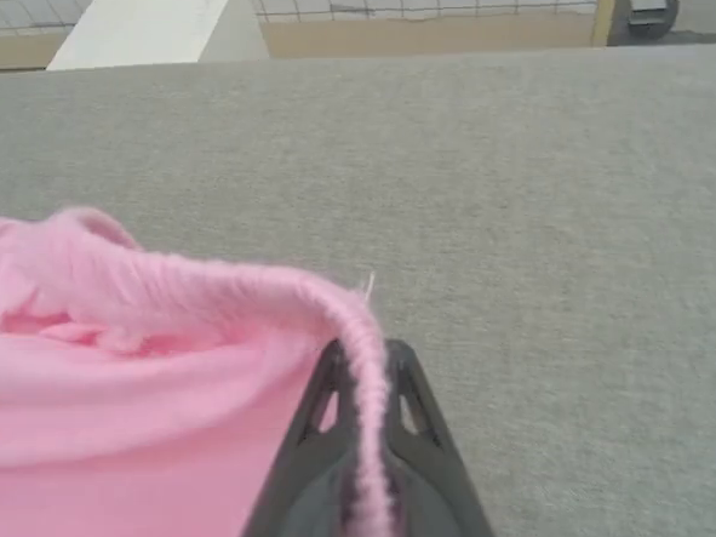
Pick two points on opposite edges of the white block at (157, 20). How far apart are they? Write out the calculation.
Real size: about 24.3 cm
Opposite edges: (74, 25), (255, 16)
Apparent size = sqrt((255 - 74)^2 + (25 - 16)^2) = 181 px
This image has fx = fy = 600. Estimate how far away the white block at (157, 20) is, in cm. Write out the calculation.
Depth = focal length * real size / apparent size = 600 * 24.3 / 181 = 80.6 cm
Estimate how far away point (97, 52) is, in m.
0.760
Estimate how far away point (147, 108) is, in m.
0.322
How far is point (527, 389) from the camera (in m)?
0.196
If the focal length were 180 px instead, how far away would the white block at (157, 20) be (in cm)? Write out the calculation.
Depth = focal length * real size / apparent size = 180 * 24.3 / 181 = 24.2 cm
